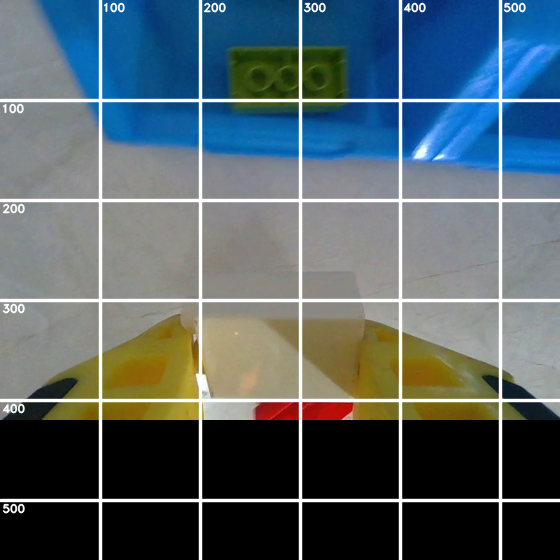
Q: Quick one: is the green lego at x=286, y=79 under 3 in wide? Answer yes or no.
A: yes
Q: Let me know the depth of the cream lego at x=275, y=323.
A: 3 in
